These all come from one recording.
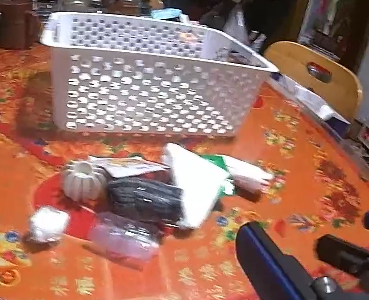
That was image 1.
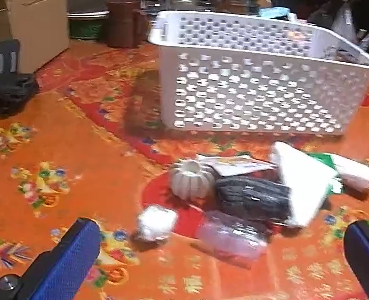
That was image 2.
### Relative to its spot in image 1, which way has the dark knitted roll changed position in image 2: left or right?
Right

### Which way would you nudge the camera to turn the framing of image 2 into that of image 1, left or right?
Right

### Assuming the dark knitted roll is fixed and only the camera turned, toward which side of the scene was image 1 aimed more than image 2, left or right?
Right

